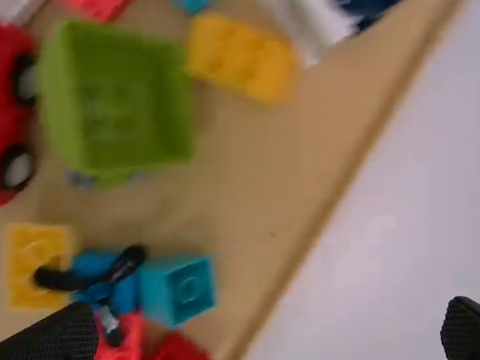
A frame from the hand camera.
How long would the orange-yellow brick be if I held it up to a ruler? 0.062 metres
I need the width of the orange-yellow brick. 0.036 metres
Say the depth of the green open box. 0.173 metres
